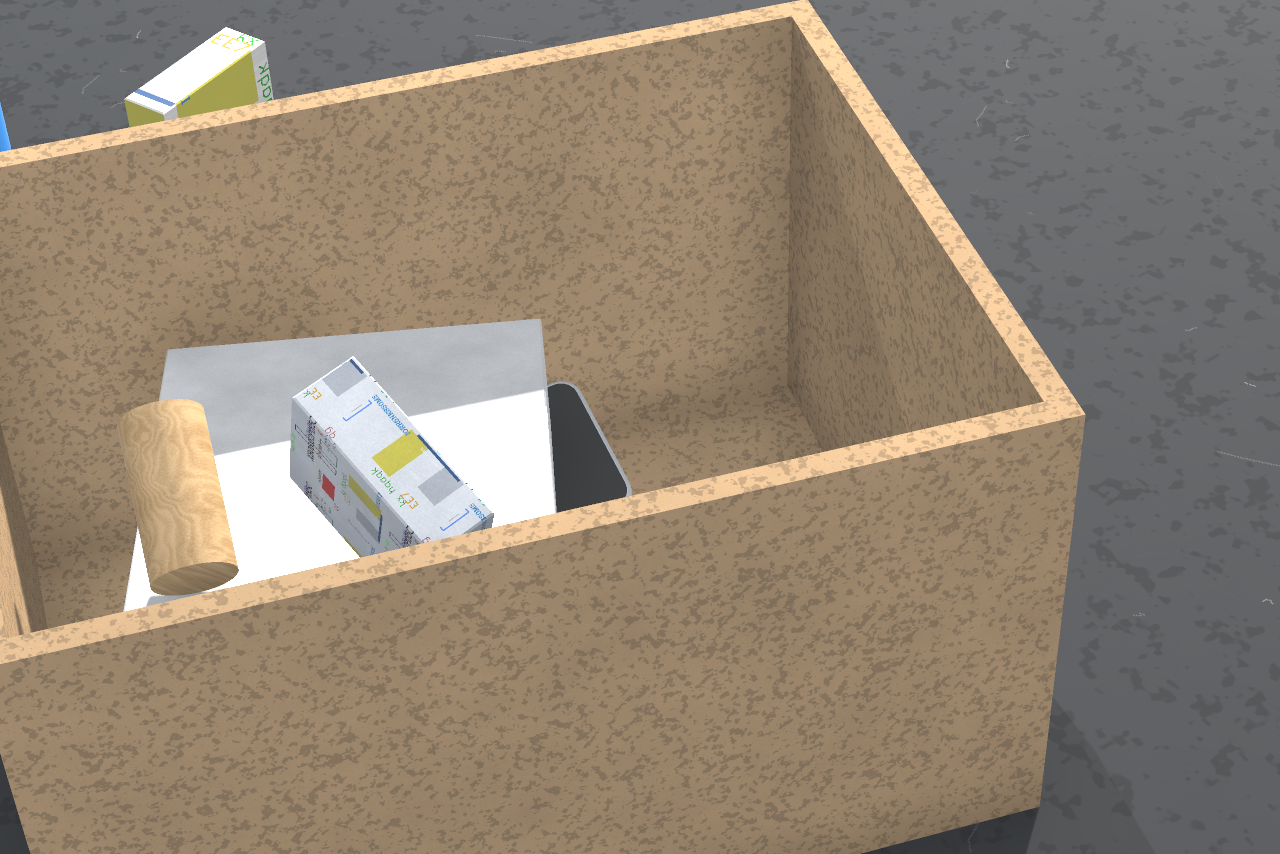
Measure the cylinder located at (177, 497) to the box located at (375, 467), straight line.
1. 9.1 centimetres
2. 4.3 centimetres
1
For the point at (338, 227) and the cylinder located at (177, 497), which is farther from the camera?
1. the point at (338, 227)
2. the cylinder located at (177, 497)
1
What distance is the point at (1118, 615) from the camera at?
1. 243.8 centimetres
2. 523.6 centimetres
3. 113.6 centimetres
3
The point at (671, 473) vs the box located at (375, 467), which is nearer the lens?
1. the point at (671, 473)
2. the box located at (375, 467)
2
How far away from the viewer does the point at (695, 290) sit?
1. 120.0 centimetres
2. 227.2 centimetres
1
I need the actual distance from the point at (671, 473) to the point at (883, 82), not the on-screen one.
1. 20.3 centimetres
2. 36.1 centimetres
2
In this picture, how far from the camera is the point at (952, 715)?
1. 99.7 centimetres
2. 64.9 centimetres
1
